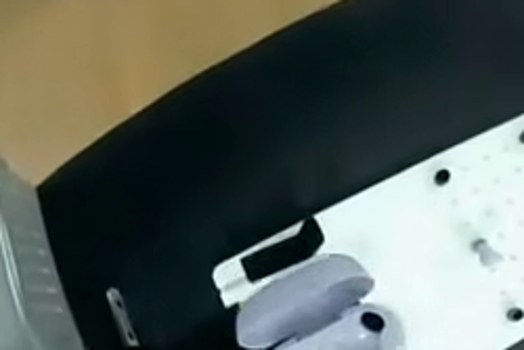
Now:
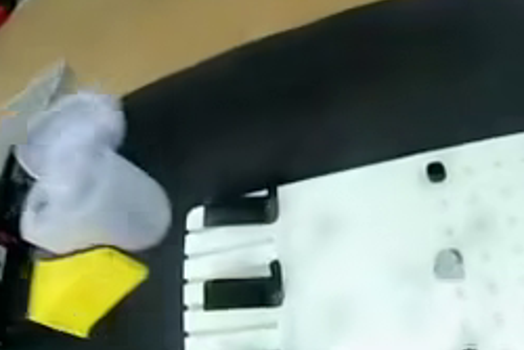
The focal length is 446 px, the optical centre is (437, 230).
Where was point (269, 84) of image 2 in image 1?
[242, 121]
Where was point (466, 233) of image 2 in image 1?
[480, 221]
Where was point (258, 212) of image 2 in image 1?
[301, 249]
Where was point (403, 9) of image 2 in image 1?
[350, 20]
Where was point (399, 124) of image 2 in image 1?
[390, 138]
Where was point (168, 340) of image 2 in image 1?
out of view
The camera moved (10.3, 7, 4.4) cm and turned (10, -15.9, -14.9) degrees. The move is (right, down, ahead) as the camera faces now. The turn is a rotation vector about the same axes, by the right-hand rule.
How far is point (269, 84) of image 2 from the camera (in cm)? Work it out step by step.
In image 1: (242, 121)
Lens distortion: too large to triangulate
Depth ≈ 35.5 cm
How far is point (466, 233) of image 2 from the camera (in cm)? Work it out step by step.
In image 1: (480, 221)
Lens distortion: small
Corrected for the turn = (480, 221) rotated by (-10, 15.9, 14.9) degrees = (603, 331)
Shift in x = 603 − 466 = 137 px
Pixels from centre = 603 − 437 = 166 px
Depth = (focal length × move right − pixels from centre × move ahead) / shift = (446 × 10.3 − 166 × 4.4) / 137 = (4593.8 − 730.4) / 137 = 3863.4 / 137 = 28.2 cm
